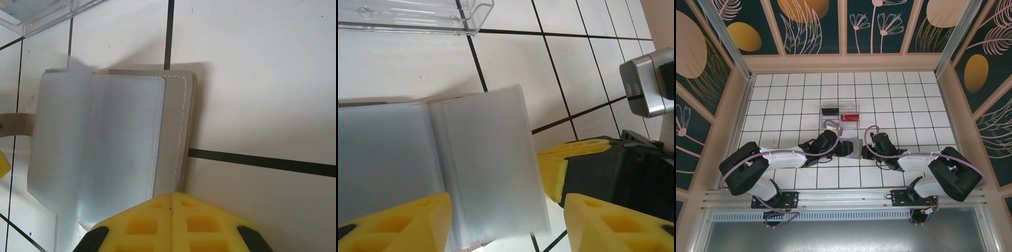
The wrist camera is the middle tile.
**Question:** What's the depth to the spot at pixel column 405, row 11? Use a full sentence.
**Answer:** The picture puts the spot at pixel column 405, row 11 at a depth of 14.5 centimeters.

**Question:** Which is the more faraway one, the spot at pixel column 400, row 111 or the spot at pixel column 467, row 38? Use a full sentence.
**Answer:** Comparing the spot at pixel column 467, row 38 and the spot at pixel column 400, row 111, the more distant object is the spot at pixel column 467, row 38.

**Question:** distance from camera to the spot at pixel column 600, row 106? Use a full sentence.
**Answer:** Relative to the camera, the spot at pixel column 600, row 106 sits at a depth of 27.8 centimeters.

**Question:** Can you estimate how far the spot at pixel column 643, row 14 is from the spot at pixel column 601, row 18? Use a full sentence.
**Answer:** A string stretched from the spot at pixel column 601, row 18 to the spot at pixel column 643, row 14 would measure 22.8 centimeters.

